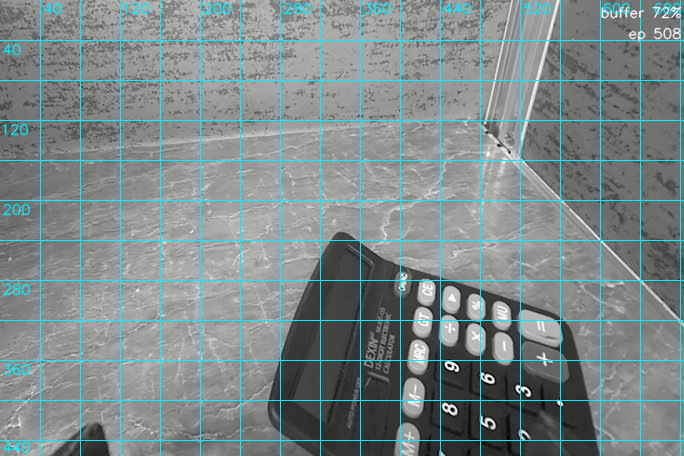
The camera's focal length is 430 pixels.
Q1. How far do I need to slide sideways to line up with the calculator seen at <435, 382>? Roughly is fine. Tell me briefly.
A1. It's 6 centimeters to the right.

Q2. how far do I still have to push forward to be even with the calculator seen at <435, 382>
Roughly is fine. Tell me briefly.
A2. 9 centimeters forward.

